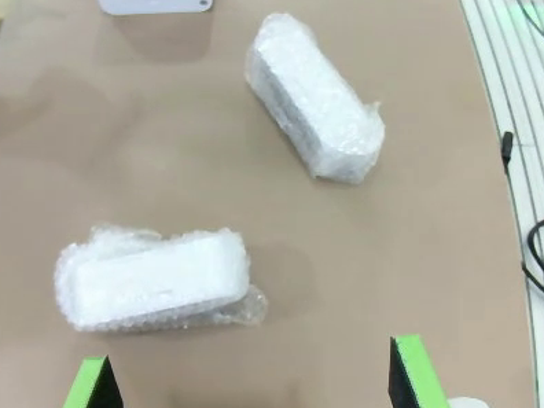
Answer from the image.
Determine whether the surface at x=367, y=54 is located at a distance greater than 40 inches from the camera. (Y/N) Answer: N.
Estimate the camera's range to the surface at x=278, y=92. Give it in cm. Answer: About 46.5 centimeters.
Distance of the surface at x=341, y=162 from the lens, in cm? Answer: About 43.6 centimeters.
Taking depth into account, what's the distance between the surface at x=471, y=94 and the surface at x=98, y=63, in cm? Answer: About 43.0 centimeters.
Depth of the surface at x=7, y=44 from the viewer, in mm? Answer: About 560 millimeters.
